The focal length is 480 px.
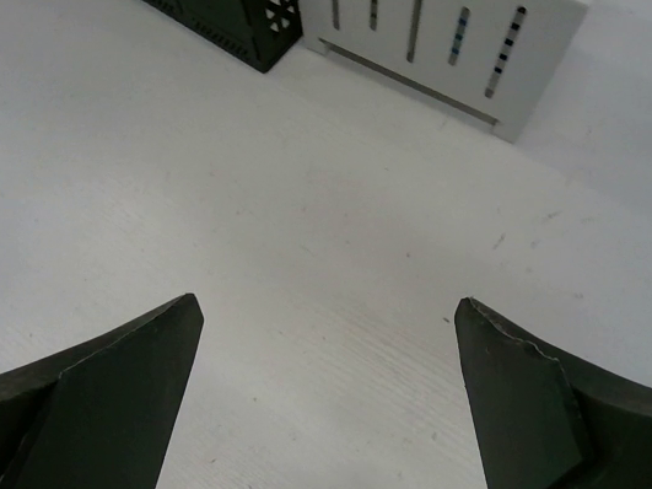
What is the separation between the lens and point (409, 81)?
38.4 cm

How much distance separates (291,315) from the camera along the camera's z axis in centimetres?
32.5

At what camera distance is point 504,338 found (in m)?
0.106

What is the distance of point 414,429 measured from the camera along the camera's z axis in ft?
0.962

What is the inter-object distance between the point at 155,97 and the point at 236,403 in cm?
25.1

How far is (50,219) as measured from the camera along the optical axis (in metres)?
0.363

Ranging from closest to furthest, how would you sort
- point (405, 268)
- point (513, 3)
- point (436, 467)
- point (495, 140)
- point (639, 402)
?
point (639, 402)
point (513, 3)
point (436, 467)
point (405, 268)
point (495, 140)

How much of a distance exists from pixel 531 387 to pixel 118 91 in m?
0.405

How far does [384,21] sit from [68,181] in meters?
0.262

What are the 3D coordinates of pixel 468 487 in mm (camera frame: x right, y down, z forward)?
(85, 145, 279)

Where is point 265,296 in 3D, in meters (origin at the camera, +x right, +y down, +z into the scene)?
(-0.041, 0.036, 0.331)

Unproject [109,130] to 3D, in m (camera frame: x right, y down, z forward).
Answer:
(-0.171, -0.090, 0.388)

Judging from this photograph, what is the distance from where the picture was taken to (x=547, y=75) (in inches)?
11.38

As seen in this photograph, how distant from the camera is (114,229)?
0.357 m

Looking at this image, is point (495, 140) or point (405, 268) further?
point (495, 140)

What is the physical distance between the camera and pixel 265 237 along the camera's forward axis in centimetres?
34.6

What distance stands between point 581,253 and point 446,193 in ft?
0.336

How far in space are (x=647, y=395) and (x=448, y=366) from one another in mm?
238

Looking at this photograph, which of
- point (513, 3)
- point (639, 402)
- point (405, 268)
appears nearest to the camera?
point (639, 402)

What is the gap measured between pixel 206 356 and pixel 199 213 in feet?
0.344

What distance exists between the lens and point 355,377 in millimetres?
307

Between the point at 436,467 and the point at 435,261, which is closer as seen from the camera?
the point at 436,467

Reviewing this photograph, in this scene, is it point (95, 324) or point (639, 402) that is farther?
point (95, 324)
